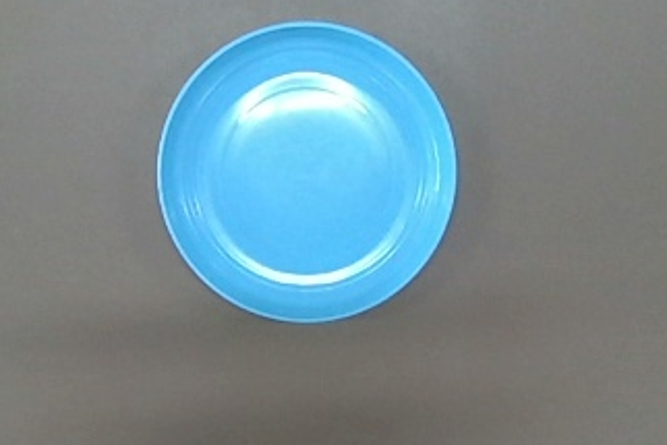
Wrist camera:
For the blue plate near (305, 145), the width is 19.6 centimetres.
